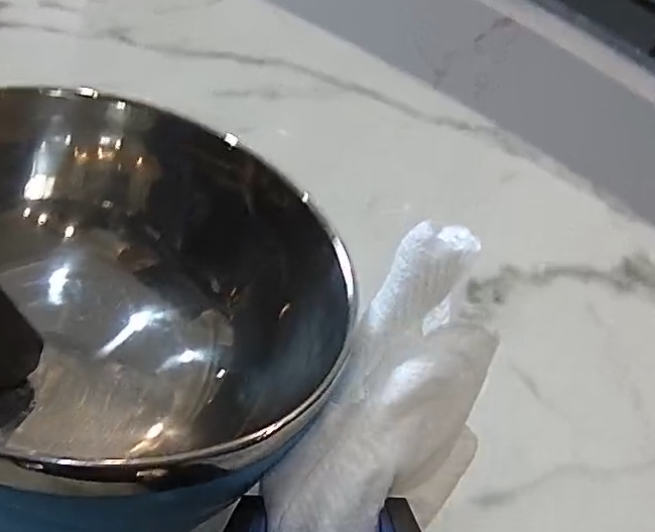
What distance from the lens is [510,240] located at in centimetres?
38.9

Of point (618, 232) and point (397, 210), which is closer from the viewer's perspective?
point (397, 210)

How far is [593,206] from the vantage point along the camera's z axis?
475 millimetres

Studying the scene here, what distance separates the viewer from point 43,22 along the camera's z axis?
16.09 inches

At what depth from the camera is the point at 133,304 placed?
191 millimetres

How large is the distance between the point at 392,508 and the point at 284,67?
38.3cm

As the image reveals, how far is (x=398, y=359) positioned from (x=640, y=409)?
21.6 cm

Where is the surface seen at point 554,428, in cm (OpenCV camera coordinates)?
(8.9, 6.2, 28.1)

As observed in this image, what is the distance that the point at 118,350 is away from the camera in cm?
18.0

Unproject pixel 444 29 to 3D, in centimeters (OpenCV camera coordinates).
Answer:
(22.6, -46.2, 141.0)

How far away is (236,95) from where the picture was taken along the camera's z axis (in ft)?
1.35

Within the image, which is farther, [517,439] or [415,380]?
[517,439]

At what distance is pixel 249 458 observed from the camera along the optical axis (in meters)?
0.12

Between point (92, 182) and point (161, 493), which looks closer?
point (161, 493)

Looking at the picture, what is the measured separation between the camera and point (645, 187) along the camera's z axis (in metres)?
1.33

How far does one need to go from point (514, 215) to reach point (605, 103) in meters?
1.02

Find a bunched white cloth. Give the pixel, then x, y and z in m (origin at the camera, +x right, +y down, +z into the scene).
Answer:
(392, 421), at (0.012, 0.028, 0.135)

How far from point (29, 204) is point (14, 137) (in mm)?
19
